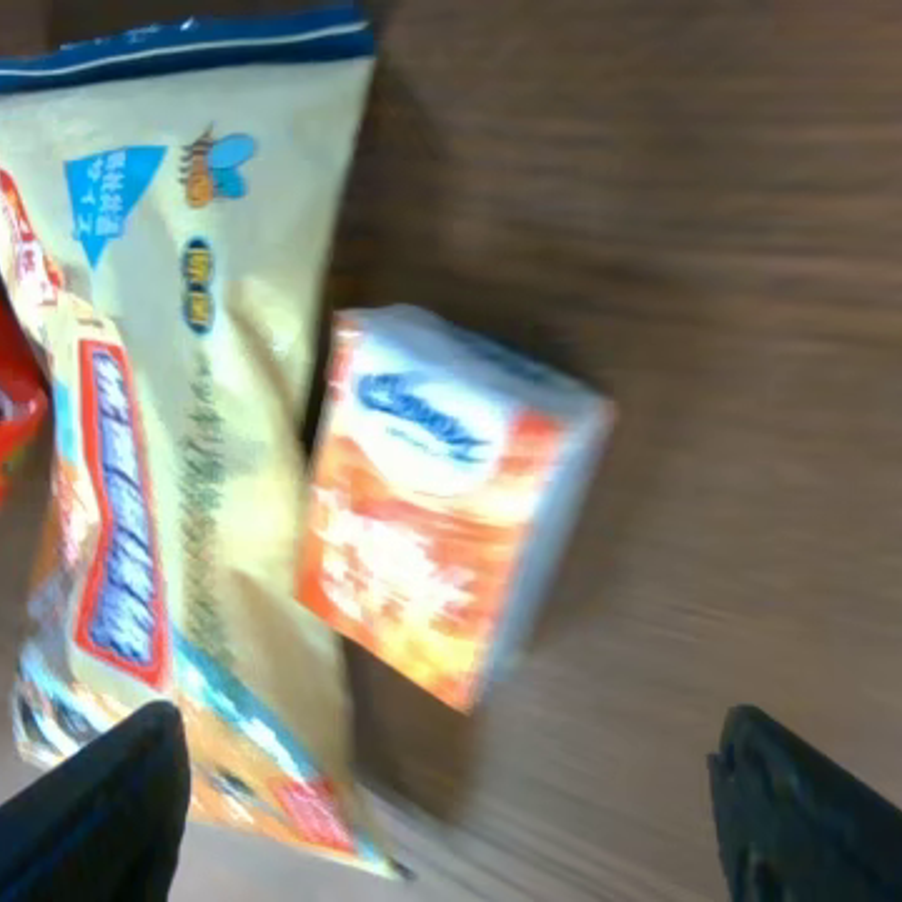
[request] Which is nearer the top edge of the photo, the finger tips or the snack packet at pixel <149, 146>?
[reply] The snack packet at pixel <149, 146> is nearer the top of the photo than the finger tips.
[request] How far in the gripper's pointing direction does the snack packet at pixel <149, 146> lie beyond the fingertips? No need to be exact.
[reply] Approximately 5 in.
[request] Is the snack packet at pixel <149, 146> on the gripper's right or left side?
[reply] Going by the photo, left.
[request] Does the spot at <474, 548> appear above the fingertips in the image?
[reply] Yes.
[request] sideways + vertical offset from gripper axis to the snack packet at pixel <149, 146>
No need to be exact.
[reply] Shift 3 in to the left and 2 in up.
